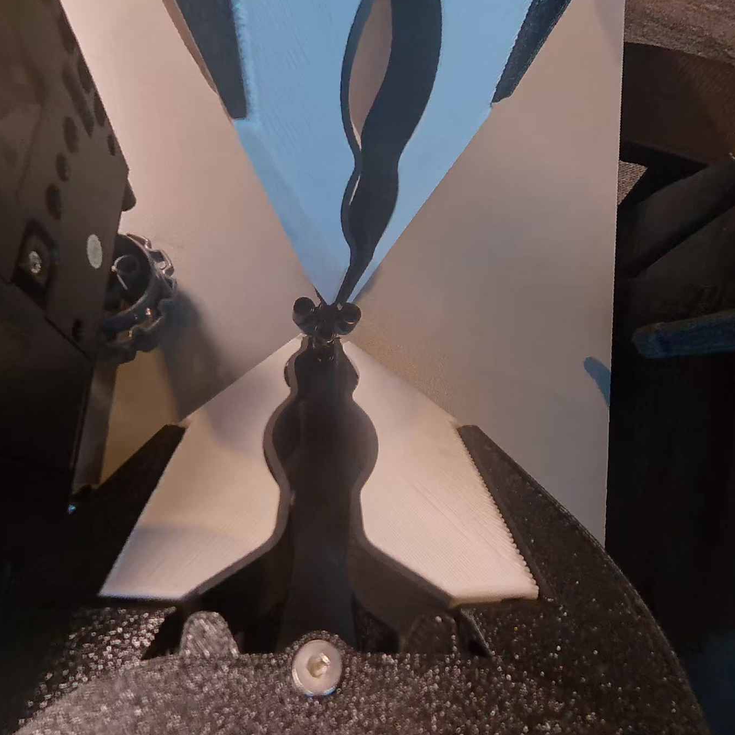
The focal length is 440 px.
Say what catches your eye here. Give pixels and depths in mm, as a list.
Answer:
- white table (516, 262): 187 mm
- black gear (139, 295): 136 mm

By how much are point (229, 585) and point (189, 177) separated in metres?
0.151

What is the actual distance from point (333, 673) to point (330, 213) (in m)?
0.092

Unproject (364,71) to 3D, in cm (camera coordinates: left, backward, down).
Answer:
(0.1, -11.7, -7.6)

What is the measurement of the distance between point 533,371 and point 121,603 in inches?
6.09

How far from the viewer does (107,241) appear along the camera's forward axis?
10.3 centimetres

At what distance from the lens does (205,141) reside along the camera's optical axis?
0.552 feet

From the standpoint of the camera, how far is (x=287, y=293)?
159 mm

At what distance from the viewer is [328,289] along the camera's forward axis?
0.133m

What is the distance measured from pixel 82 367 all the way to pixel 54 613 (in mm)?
52

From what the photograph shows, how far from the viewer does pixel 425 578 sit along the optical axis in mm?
66

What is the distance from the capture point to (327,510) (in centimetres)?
14.0

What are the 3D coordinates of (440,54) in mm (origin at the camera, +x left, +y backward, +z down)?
(-13, -90, -60)

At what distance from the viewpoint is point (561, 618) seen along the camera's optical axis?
0.204 ft

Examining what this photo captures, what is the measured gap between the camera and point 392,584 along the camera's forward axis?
0.069 meters
